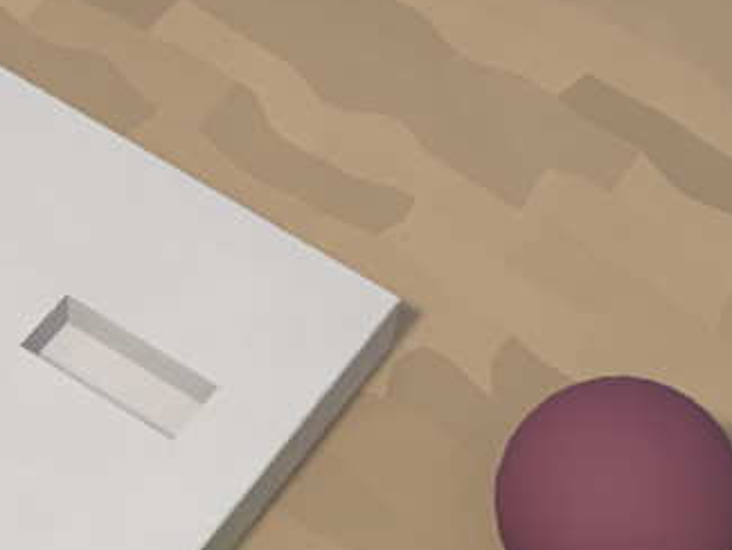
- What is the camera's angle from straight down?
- about 37 degrees
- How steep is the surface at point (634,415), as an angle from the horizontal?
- about 12 degrees
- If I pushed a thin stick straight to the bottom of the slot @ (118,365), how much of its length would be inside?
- about 1 cm
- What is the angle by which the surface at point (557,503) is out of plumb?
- about 39 degrees
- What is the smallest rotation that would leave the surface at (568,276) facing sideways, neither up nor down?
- about 90 degrees
